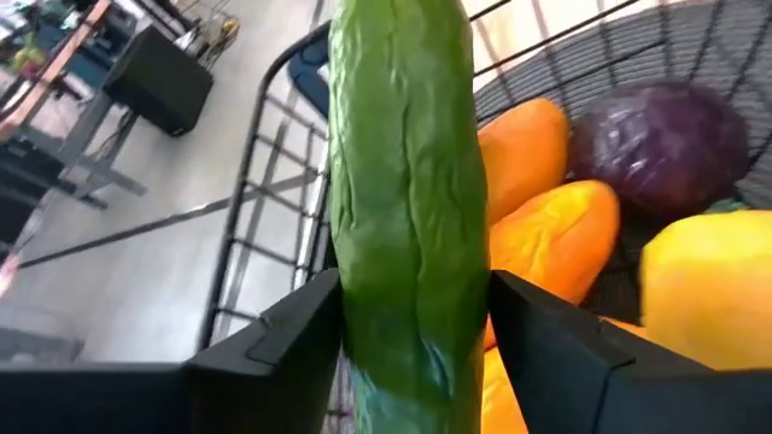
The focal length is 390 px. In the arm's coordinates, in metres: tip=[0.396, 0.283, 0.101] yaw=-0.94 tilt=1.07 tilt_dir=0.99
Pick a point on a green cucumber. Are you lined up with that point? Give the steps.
Green cucumber: at (404, 181)
Where the gripper would land, going straight down: (424, 288)
Gap right in the image ≈ 0.015 m (measured parallel to the ground, though from here the point appears left of the landing spot)
Gap up in the image ≈ 0.005 m
Image right, in the arm's axes = (cos(yaw), sin(yaw)) = (cos(-0.94), sin(-0.94)) = (0.590, -0.808)
Image up, in the arm's axes = (-sin(yaw), cos(yaw)) = (0.808, 0.590)
Move = gap right · image right + gap up · image up = 0.015 · (0.590, -0.808) + 0.005 · (0.808, 0.590) = (0.013, -0.009) m
Goal = tip + move = (0.396, 0.283) + (0.013, -0.009) = (0.409, 0.274) m
Length of the move = √(0.013² + (-0.009)²) = 0.016 m
Lined up (within 0.02 m)? 0.016 < 0.02, so yes
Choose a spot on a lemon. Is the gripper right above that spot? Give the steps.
Lemon: at (712, 289)
Where the gripper would land, going straight down: (424, 288)
Gap right in the image ≈ 0.064 m
Gap up in the image ≈ -0.007 m
Image right, in the arm's axes = (cos(yaw), sin(yaw)) = (cos(-0.94), sin(-0.94)) = (0.590, -0.808)
Image up, in the arm's axes = (-sin(yaw), cos(yaw)) = (0.808, 0.590)
Move = gap right · image right + gap up · image up = 0.064 · (0.590, -0.808) + (-0.007) · (0.808, 0.590) = (0.032, -0.056) m
Goal = tip + move = (0.396, 0.283) + (0.032, -0.056) = (0.428, 0.227) m
Length of the move = √(0.032² + (-0.056)²) = 0.064 m
Lined up (within 0.02 m)? 0.064 ≥ 0.02, so no
